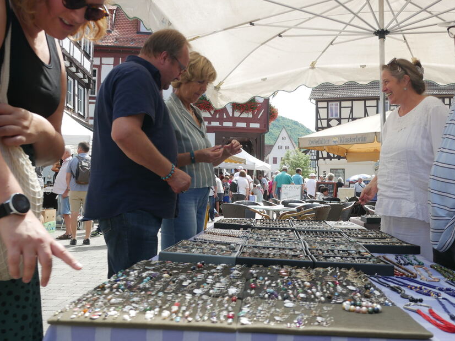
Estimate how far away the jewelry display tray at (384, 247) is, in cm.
220.0
